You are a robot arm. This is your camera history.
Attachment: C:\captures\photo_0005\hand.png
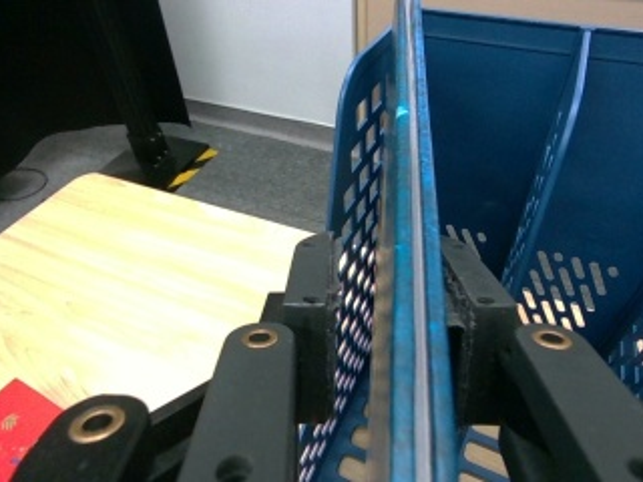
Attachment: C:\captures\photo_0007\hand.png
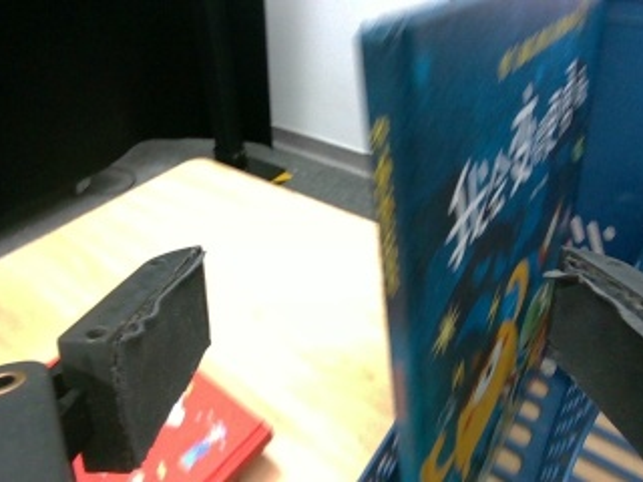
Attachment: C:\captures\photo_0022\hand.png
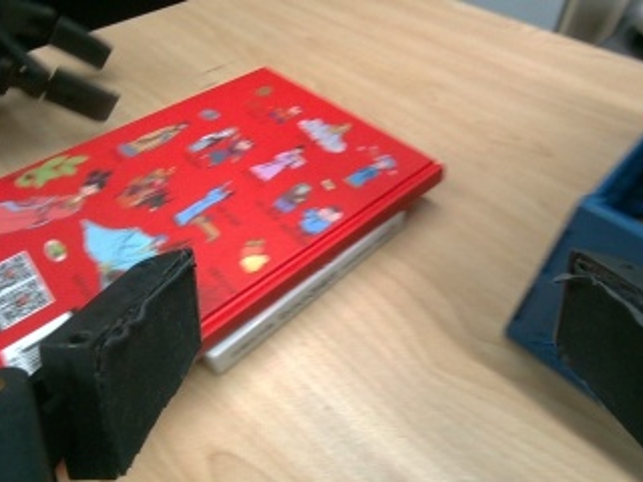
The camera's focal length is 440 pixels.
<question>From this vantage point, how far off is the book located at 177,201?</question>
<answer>About 0.24 metres.</answer>
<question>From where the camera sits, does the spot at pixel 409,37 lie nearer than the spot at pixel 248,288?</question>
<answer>no</answer>
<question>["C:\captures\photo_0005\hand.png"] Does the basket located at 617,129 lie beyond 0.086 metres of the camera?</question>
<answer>yes</answer>
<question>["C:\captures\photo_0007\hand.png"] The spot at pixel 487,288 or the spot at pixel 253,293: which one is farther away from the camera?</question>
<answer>The farther one is the spot at pixel 253,293.</answer>
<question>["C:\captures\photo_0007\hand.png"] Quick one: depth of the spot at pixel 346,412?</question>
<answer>About 0.34 metres.</answer>
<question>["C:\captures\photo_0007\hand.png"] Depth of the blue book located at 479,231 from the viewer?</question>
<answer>0.15 metres or so.</answer>
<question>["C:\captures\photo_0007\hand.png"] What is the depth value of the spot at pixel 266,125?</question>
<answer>The depth is 1.62 metres.</answer>
